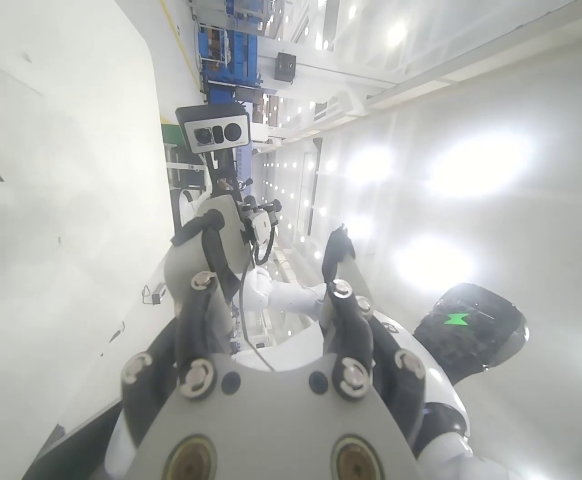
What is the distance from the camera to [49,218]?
249 millimetres

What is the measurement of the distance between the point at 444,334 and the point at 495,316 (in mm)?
117

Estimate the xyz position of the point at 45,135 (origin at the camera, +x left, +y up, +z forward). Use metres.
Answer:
(0.285, 0.125, 0.247)

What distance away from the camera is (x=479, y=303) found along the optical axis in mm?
498

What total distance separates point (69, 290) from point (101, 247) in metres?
0.089

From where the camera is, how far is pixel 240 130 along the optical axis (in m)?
0.207

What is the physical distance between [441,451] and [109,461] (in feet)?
1.659

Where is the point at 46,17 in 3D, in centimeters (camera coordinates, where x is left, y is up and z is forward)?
(28.7, 27.1, 24.9)

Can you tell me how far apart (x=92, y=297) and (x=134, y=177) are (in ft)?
0.936

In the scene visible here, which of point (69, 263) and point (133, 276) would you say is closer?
point (69, 263)

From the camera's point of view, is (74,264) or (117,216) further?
(117,216)

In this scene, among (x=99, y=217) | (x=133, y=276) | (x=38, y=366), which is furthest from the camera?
(x=133, y=276)

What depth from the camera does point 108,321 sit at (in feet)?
1.158

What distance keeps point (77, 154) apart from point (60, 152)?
0.108ft

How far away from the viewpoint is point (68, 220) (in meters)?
0.278

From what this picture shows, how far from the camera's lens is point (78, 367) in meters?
0.285

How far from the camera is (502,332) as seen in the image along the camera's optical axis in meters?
0.455

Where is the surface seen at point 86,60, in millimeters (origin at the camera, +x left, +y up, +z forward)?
(304, 280, 320)

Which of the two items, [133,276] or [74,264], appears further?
[133,276]

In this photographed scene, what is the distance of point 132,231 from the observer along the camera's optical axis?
1.483 ft

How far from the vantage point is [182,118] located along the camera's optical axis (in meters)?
0.184

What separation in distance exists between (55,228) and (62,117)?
0.151 metres

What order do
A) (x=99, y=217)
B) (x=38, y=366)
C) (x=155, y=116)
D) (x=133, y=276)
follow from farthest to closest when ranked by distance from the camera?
(x=155, y=116), (x=133, y=276), (x=99, y=217), (x=38, y=366)
